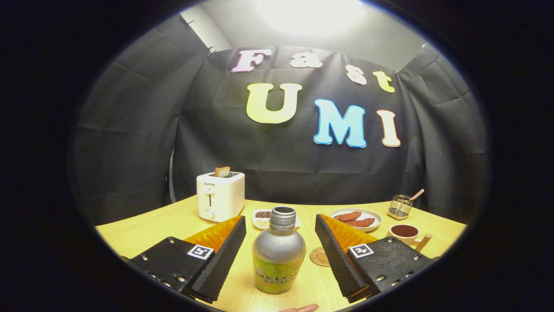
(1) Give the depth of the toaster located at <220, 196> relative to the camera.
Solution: 36.0 centimetres.
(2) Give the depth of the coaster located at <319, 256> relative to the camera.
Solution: 24.0 centimetres.
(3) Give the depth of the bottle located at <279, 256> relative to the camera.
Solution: 11.7 centimetres.
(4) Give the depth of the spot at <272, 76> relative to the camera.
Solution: 73.9 centimetres.
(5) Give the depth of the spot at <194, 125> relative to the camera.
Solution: 71.7 centimetres.
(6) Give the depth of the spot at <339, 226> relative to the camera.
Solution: 11.3 centimetres.
